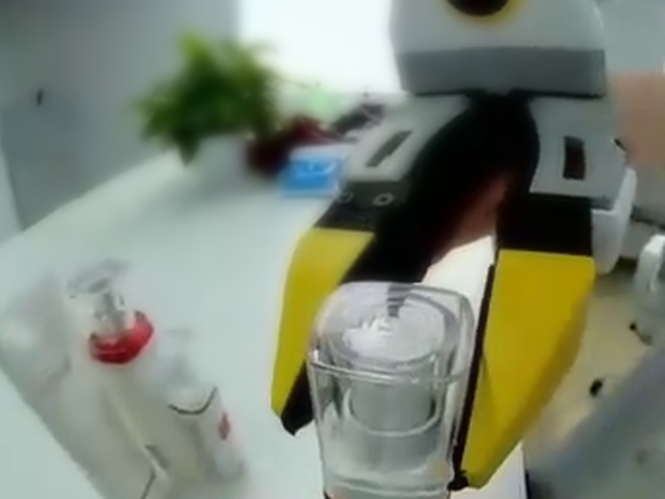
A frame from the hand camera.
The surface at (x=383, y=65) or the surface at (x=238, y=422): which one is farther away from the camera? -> The surface at (x=383, y=65)
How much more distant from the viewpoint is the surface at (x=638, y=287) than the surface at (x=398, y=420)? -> 947 mm
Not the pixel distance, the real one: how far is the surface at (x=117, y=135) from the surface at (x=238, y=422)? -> 2734 mm
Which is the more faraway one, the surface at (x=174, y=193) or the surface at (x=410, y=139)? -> The surface at (x=174, y=193)
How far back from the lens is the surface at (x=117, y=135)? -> 2471 mm
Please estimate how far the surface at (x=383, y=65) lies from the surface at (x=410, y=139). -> 2192 mm
